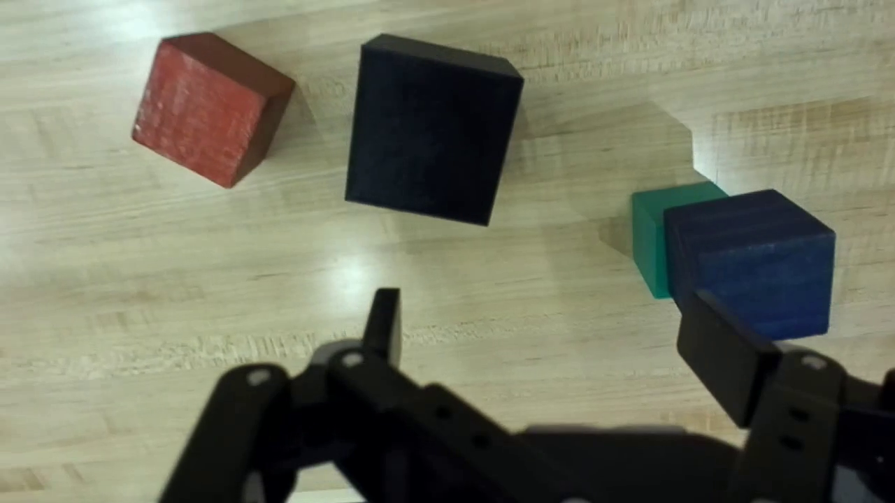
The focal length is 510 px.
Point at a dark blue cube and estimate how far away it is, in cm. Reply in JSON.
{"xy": [750, 245], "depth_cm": 20.6}
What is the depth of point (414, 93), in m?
0.207
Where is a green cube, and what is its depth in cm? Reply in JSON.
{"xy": [651, 246], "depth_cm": 26.6}
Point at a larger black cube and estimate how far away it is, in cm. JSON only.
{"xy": [436, 103], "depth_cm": 20.9}
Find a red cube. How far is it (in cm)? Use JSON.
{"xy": [215, 96], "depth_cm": 23.0}
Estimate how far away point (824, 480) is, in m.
0.074
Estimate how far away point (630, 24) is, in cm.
25.6
